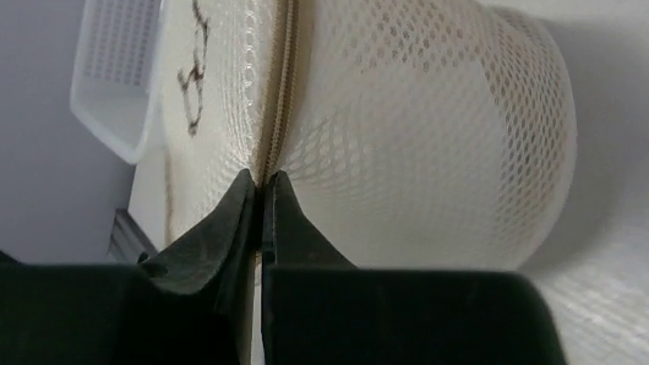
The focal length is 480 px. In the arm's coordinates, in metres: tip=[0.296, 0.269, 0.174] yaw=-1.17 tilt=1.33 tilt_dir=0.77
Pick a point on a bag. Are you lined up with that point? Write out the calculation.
Bag: at (412, 104)
Spot straight below the gripper: (542, 206)
Gap right in the image ≈ 0.029 m (measured in the arm's xy plane; from this camera angle, the point appears left of the landing spot)
Gap up in the image ≈ 0.024 m
Image right, in the arm's axes = (cos(yaw), sin(yaw)) = (cos(-1.17), sin(-1.17)) = (0.390, -0.921)
Image up, in the arm's axes = (-sin(yaw), cos(yaw)) = (0.921, 0.390)
Move = gap right * image right + gap up * image up = 0.029 * (0.390, -0.921) + 0.024 * (0.921, 0.390) = (0.033, -0.017) m
Goal = tip + move = (0.296, 0.269) + (0.033, -0.017) = (0.329, 0.252) m
Length of the move = sqrt(0.033^2 + (-0.017)^2) = 0.037 m
Lined up (within 0.02 m)? 0.037 >= 0.02, so no
